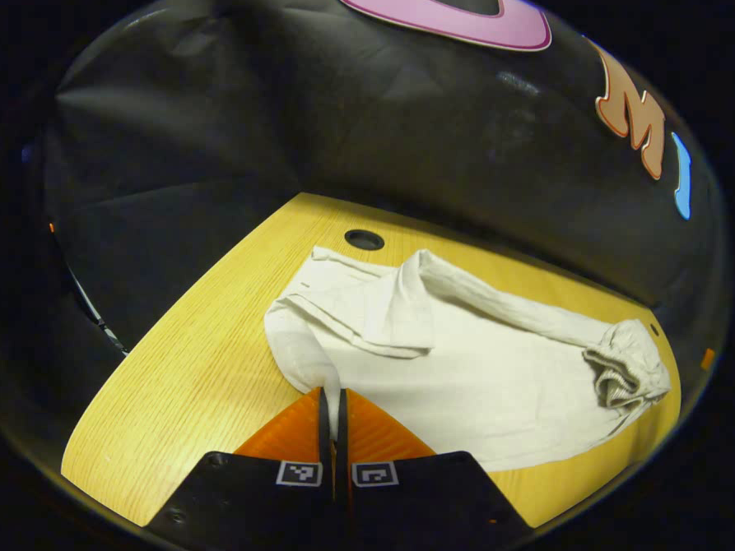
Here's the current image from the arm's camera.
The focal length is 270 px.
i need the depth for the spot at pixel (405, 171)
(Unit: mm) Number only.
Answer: 149
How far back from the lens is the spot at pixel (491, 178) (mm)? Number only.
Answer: 140
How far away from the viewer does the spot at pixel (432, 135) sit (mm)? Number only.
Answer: 125
